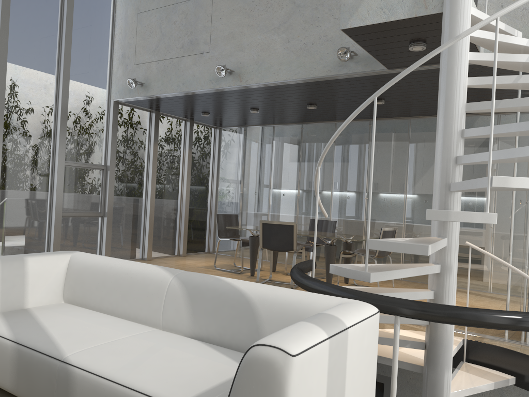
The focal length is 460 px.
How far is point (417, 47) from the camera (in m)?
4.171
